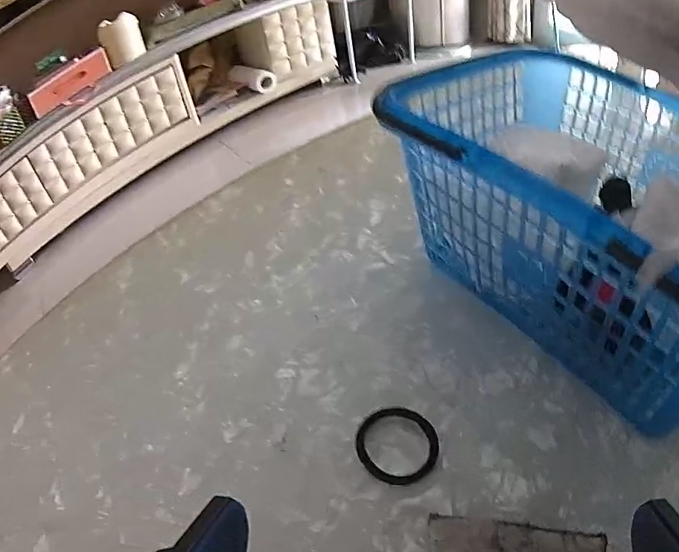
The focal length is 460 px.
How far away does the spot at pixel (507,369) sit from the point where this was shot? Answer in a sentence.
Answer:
In camera coordinates, the spot at pixel (507,369) has a depth of 26.7 cm.
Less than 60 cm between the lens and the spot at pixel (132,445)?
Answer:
yep
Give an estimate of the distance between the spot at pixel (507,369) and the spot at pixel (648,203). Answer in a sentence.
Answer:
The spot at pixel (648,203) lies at a distance from the spot at pixel (507,369) of about 13.5 cm.
